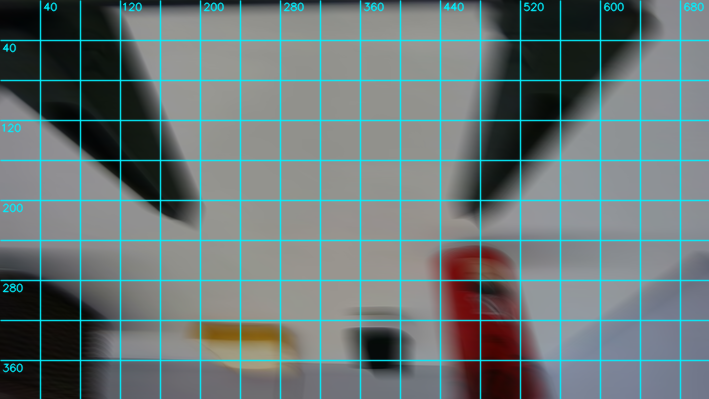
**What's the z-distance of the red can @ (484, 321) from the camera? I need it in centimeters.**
The scene depth at the red can @ (484, 321) is 27.2 centimetres.

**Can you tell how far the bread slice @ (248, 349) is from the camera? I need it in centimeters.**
The depth of the bread slice @ (248, 349) is 48.0 centimetres.

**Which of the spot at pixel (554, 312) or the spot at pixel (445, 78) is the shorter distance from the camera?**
The spot at pixel (554, 312) and the spot at pixel (445, 78) differ in depth, and the closer of them is the spot at pixel (445, 78).

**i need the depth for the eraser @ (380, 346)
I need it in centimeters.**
The range from the camera to the eraser @ (380, 346) is 47.1 centimetres.

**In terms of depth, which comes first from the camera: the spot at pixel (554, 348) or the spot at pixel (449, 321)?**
Between the spot at pixel (449, 321) and the spot at pixel (554, 348), the nearer to the camera turns out to be the spot at pixel (449, 321).

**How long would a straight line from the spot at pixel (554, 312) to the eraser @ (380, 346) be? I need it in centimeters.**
In the real scene, the spot at pixel (554, 312) and the eraser @ (380, 346) are separated by 21.9 centimetres, point to point.

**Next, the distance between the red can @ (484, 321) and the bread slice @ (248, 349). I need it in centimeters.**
Measured point to point, the red can @ (484, 321) and the bread slice @ (248, 349) are 33.6 centimetres apart.

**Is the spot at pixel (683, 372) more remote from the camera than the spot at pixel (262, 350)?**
nope

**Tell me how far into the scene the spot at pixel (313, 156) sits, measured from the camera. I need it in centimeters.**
The spot at pixel (313, 156) has a depth from the camera of 24.9 centimetres.

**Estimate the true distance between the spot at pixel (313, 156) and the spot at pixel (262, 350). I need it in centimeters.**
As the crow flies, the spot at pixel (313, 156) to the spot at pixel (262, 350) is 35.1 centimetres.

